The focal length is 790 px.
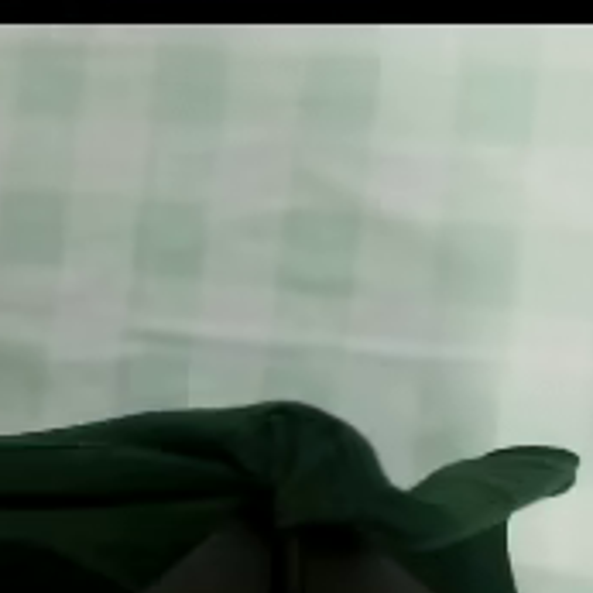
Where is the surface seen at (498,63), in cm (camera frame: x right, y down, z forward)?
(10.1, -11.6, 40.7)

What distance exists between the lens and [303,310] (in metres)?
0.403

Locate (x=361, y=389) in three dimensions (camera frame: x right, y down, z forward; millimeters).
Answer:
(33, 46, 391)

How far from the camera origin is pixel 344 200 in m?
0.408

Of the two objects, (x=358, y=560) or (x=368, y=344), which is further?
(x=368, y=344)

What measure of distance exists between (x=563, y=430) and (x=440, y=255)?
0.341 feet

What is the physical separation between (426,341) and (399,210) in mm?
68

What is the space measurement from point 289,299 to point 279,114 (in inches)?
3.82

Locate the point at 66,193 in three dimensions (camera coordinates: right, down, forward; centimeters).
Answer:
(-12.4, -5.6, 42.8)

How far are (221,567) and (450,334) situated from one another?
268 mm

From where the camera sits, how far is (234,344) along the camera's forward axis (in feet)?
1.333

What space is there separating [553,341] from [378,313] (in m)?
0.085

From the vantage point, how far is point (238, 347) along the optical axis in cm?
40.6

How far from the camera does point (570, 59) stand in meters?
0.403

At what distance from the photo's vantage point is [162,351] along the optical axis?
410 mm

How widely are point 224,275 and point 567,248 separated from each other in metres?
0.171

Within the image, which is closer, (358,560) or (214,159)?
(358,560)

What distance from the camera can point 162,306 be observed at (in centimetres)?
41.3

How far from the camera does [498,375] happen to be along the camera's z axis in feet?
1.261

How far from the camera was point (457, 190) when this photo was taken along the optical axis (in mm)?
402
